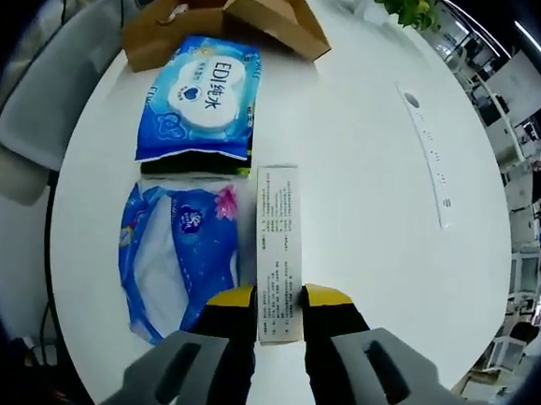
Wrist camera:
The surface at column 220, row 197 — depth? It's roughly 14.1 centimetres from the lens.
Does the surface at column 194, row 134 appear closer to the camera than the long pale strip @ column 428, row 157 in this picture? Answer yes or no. Yes.
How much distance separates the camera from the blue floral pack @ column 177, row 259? About 11.1 centimetres from the camera.
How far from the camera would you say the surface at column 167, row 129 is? 14.4 centimetres from the camera.
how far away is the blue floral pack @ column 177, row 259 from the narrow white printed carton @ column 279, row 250 Just about 6.5 centimetres.
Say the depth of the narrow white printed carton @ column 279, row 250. Depth: 11.9 centimetres.
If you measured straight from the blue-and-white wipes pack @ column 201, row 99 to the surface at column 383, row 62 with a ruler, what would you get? The distance is about 41.0 centimetres.
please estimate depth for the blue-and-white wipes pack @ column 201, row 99 Estimated at 16.0 centimetres.
